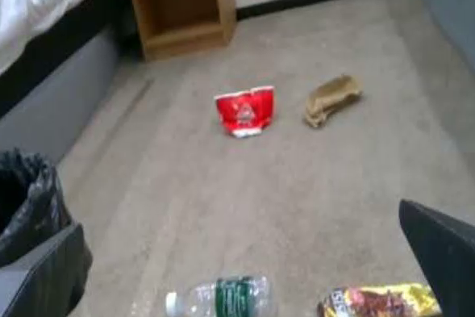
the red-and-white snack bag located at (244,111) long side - 151 mm
